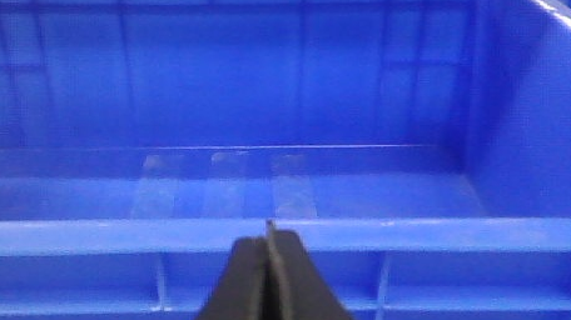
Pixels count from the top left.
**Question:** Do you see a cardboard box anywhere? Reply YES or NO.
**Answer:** NO.

